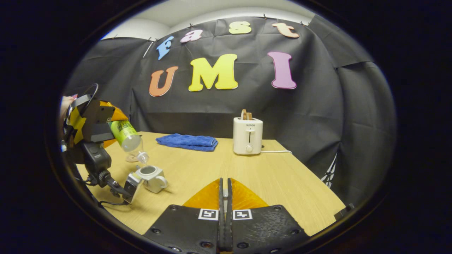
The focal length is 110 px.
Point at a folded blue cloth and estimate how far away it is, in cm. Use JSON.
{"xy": [187, 141], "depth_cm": 57.1}
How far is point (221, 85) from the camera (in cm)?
67.7
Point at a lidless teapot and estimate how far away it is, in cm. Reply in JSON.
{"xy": [150, 177], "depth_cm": 18.0}
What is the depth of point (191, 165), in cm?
37.6
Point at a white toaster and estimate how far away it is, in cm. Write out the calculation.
Location: (248, 135)
Endpoints: (232, 135), (261, 136)
Apparent span = sqrt((261 - 232)^2 + (136 - 135)^2) = 29 px
Real span ≈ 12.5 cm
Depth = focal length * real span / apparent span = 110 * 12.5 / 29 = 47.4 cm
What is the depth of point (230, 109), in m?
0.690
